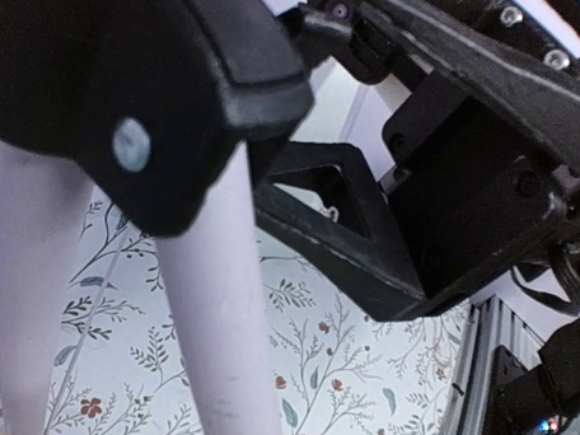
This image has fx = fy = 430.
Where in the image can you see a tripod leg? Answer N/A if you can't see it.
column 220, row 359
Quick one: depth of the spot at column 531, row 342? Answer in a sentence.
From the lens, the spot at column 531, row 342 is about 0.578 meters away.
So how far away from us is the spot at column 177, row 124 in this picture? Answer in a sentence.
The spot at column 177, row 124 lies at roughly 0.042 meters from the camera.
